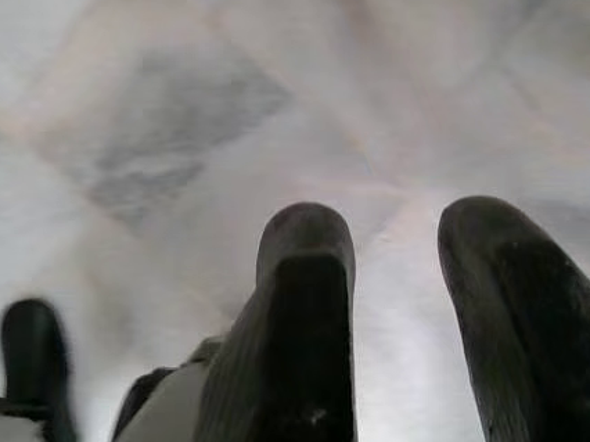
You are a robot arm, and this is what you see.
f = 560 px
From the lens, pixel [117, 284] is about 66.2 centimetres away.
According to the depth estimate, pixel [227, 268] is 66.3 centimetres from the camera.
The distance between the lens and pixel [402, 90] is 66.7 centimetres.
